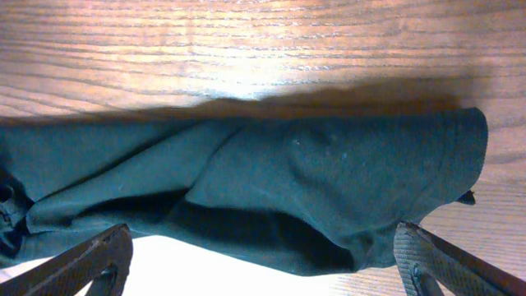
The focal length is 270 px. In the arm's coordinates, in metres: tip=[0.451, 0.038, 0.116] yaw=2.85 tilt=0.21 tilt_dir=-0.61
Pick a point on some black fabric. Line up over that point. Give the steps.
Black fabric: pixel (288, 193)
Going straight down, the gripper lands at: (286, 155)
Gap right in the picture: about 0.002 m
Gap up in the picture: about -0.028 m
Picture right, in the arm's axes = (cos(yaw), sin(yaw)) = (cos(2.85), sin(2.85)) = (-0.958, 0.287)
Picture up, in the arm's axes = (-sin(yaw), cos(yaw)) = (-0.287, -0.958)
Move = gap right * picture right + gap up * picture up = 0.002 * (-0.958, 0.287) + (-0.028) * (-0.287, -0.958) = (0.006, 0.027) m
Goal = tip + move = (0.451, 0.038) + (0.006, 0.027) = (0.457, 0.065) m
Distance to move = sqrt(0.006^2 + 0.027^2) = 0.028 m
Lined up before the move (within 0.02 m)? 0.028 >= 0.02, so no
